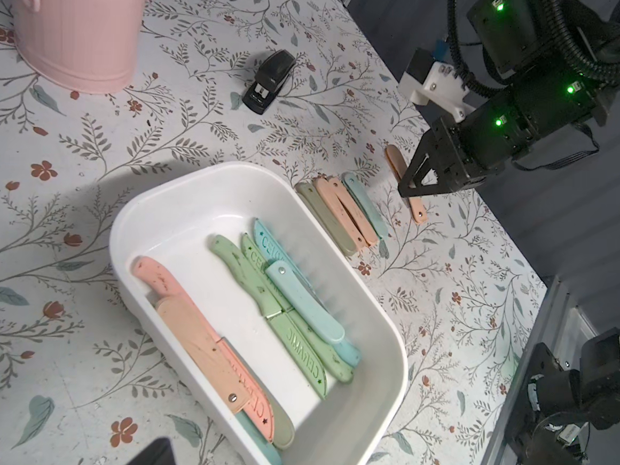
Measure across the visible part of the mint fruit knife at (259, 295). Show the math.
True size ≈ 16.9 cm
Edges: (215, 235), (327, 386)
Size in pixels = √((327 - 215)² + (386 - 235)²) = 188 px
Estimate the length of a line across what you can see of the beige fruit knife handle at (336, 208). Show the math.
True size ≈ 10.1 cm
Edges: (317, 178), (362, 249)
Size in pixels = √((362 - 317)² + (249 - 178)²) = 84 px
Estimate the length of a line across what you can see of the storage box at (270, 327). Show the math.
True size ≈ 24.5 cm
Edges: (161, 185), (368, 456)
Size in pixels = √((368 - 161)² + (456 - 185)²) = 341 px
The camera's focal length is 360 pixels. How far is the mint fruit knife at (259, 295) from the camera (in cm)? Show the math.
Distance from the camera = focal length · true size / size in pixels = 360 · 16.9 / 188 = 32.4 cm
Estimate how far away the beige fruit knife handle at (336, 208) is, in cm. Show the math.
Distance from the camera = focal length · true size / size in pixels = 360 · 10.1 / 84 = 43.3 cm
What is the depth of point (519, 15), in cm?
28.0
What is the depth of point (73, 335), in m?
0.252
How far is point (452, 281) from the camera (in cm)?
53.0
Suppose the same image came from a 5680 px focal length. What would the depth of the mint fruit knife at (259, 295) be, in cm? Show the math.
Distance from the camera = focal length · true size / size in pixels = 5680 · 16.9 / 188 = 510.6 cm
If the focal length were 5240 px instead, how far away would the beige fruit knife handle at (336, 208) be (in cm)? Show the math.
Distance from the camera = focal length · true size / size in pixels = 5240 · 10.1 / 84 = 630.0 cm
